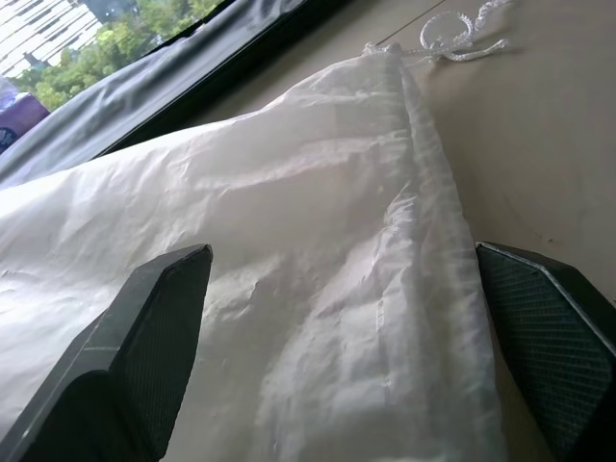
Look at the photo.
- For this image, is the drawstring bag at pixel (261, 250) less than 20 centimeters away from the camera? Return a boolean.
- True
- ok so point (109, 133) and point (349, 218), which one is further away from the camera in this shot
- Point (109, 133)
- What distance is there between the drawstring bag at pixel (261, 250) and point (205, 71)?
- Approximately 20.6 centimeters
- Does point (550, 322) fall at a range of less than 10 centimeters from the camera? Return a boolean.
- True
